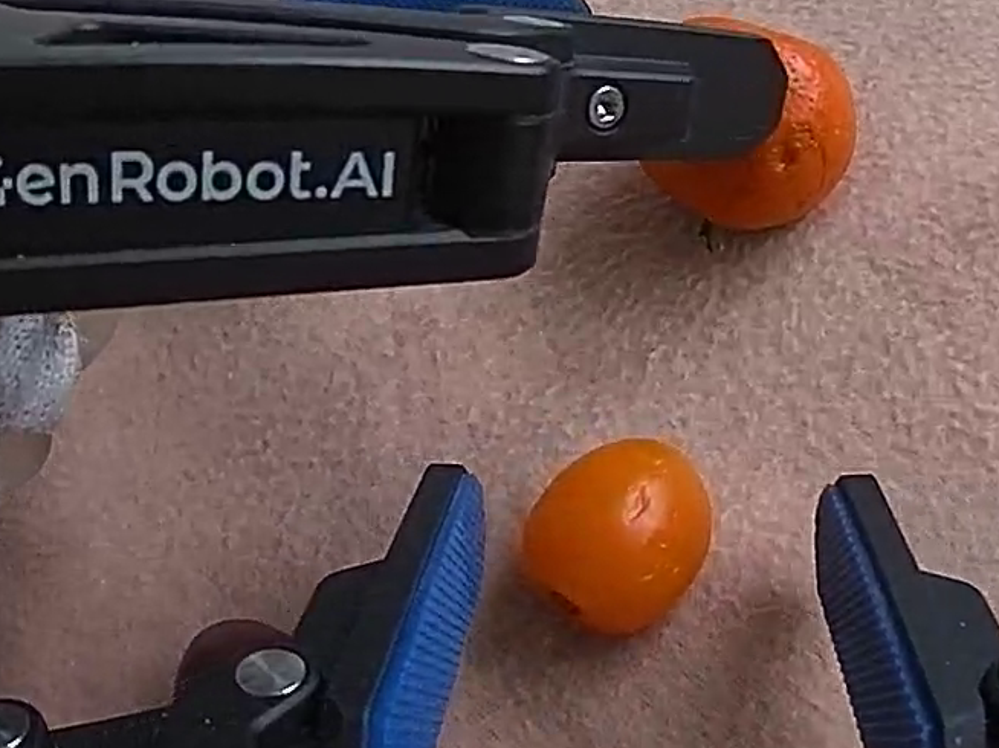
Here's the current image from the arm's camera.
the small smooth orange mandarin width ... 2.4 centimeters
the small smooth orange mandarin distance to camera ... 11.8 centimeters
